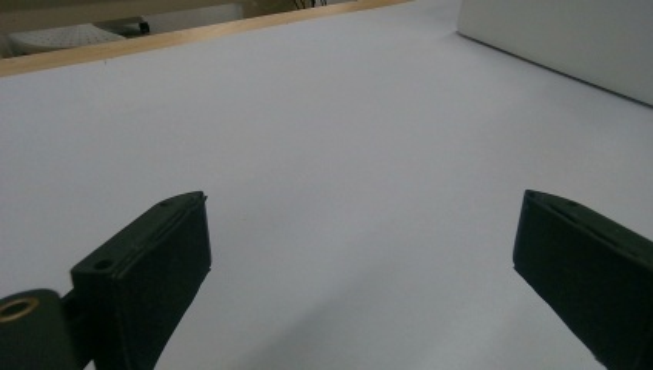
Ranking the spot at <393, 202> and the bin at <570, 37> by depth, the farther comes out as the bin at <570, 37>.
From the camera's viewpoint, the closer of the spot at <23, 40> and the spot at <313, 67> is the spot at <313, 67>.
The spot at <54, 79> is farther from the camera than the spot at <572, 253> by 20.4 cm.
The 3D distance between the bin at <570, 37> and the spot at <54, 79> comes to 48.8 cm.
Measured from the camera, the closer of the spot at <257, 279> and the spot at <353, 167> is the spot at <257, 279>.
